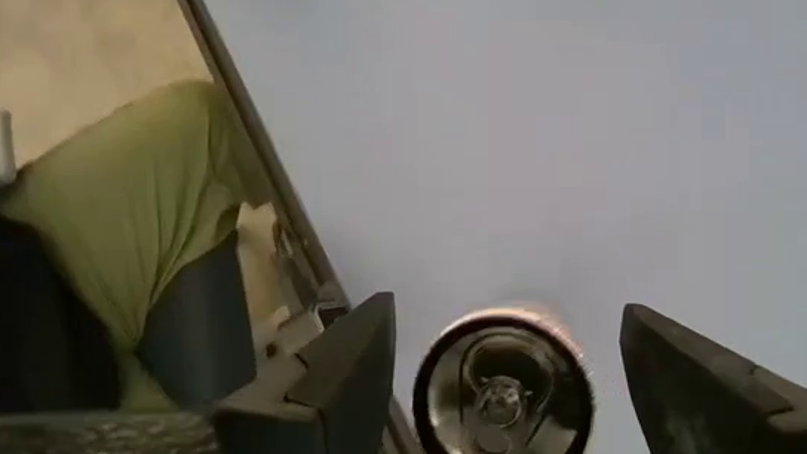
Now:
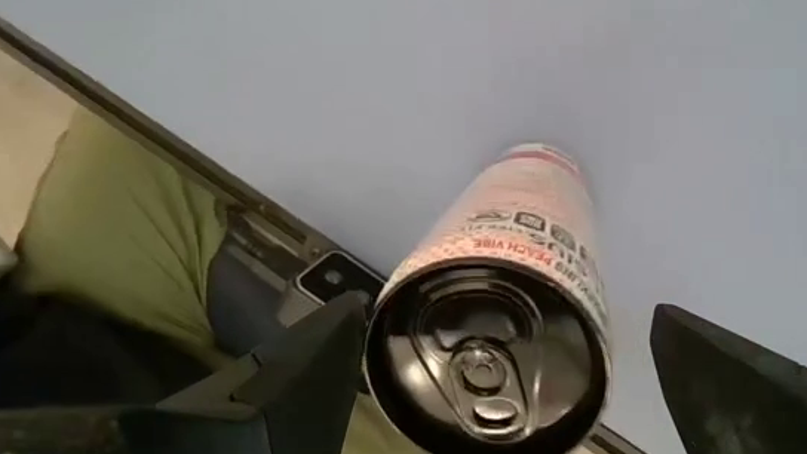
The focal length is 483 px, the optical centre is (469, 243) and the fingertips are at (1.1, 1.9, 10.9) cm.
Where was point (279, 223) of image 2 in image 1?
[311, 261]
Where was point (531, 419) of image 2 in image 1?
out of view
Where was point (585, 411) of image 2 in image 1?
out of view
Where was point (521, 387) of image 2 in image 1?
[524, 430]
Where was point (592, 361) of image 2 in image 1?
[581, 426]
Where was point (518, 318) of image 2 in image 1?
[540, 379]
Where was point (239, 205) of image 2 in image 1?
[289, 230]
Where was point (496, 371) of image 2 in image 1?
[509, 411]
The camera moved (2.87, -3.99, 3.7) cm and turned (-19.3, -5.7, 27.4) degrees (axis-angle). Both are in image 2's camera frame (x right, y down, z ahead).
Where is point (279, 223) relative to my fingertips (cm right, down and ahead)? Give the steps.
Match in image 1: (311, 261)
Lens distortion: small
With the camera's turn undone = (311, 261) rotated by (19.3, 5.7, -27.4) degrees = (346, 163)
Parallax in x = 346 − 279 = 67 px
Pixels from centre = 346 − 469 = -123 px
Depth = (focal length × move right − pixels from centre × move ahead) / parallax = (483 × 2.87 − (-123) × 3.7) / 67 = (1386.21 − (-455.1)) / 67 = 1841.31 / 67 = 27.5 cm
Right of the camera = (x − centre x) × depth / focal length = (279 − 469) × 27.5 / 483 = -10.8 cm
Down from the camera = (y − centre y) × depth / focal length = (223 − 243) × 27.5 / 483 = -1.1 cm
From the fingertips = (right, down, depth) − fingertips = (-10.8, -1.1, 27.5) − (1.1, 1.9, 10.9) = (-11.9, -3.0, 16.6) cm
Between the fingers? no
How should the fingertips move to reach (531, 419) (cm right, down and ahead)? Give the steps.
Match in image 1: out of view, so can't triangulate
Depth by eye ≈ 10.4 cm
Right of the camera = (x − centre x) × depth / focal length = (531 − 469) × 10.4 / 483 = 1.3 cm
Down from the camera = (y − centre y) × depth / focal length = (419 − 243) × 10.4 / 483 = 3.8 cm
From the fingertips = (right, down, depth) − fingertips = (1.3, 3.8, 10.4) − (1.1, 1.9, 10.9) = (0.2, 1.9, -0.5) cm
Between the fingers? maybe
